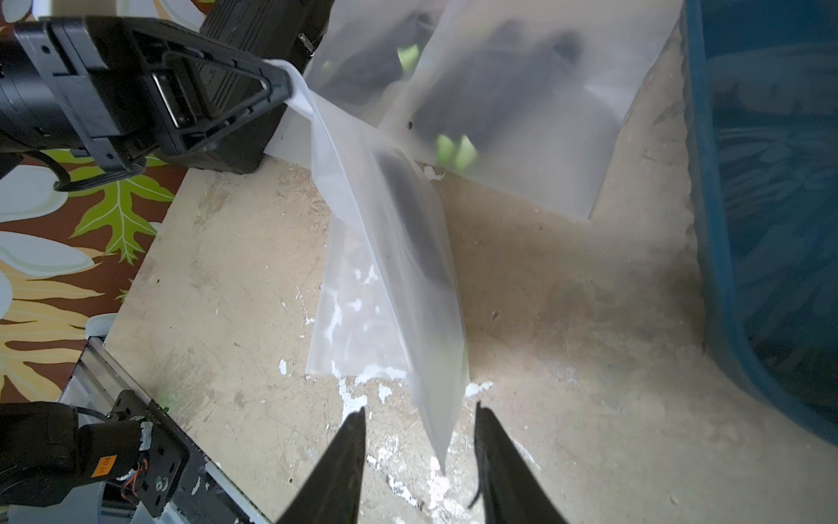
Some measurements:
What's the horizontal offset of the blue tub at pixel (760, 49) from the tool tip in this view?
right 27.5cm
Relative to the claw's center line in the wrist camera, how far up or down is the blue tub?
up 12.4cm
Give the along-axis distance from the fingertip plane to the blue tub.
about 22.2cm
